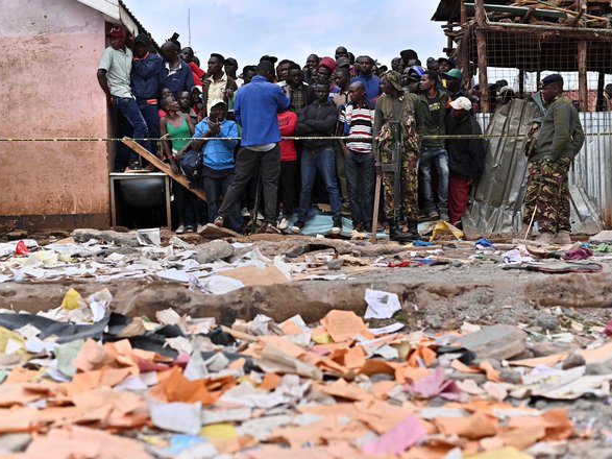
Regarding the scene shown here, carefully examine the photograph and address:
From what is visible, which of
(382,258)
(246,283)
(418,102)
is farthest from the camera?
(418,102)

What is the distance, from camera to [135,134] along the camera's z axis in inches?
465

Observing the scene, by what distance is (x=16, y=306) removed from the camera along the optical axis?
19.2 feet

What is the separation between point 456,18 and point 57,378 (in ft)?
48.3

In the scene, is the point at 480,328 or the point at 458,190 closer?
the point at 480,328

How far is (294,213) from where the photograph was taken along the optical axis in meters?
11.8

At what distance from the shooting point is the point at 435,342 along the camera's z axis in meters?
4.94

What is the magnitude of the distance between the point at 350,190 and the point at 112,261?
3.93 m

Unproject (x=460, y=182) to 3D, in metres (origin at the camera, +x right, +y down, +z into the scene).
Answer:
(2.18, -0.67, 11.90)

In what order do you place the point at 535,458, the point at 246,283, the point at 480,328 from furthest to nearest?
1. the point at 246,283
2. the point at 480,328
3. the point at 535,458

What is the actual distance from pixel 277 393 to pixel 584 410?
1.44 meters

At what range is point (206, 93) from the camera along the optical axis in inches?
465

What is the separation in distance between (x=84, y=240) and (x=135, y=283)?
3875mm

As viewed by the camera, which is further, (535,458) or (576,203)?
(576,203)

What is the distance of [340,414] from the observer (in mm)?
3775

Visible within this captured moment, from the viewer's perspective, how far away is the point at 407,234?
1070 cm

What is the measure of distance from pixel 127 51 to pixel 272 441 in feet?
29.4

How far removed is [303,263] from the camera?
7970 millimetres

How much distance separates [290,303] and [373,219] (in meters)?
4.79

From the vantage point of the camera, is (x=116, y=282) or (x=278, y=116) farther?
(x=278, y=116)

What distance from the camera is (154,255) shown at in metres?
8.61

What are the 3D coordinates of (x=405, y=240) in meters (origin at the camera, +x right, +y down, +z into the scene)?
(1.24, 0.14, 10.50)

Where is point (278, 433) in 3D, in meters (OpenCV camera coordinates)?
(-0.11, 0.85, 3.54)
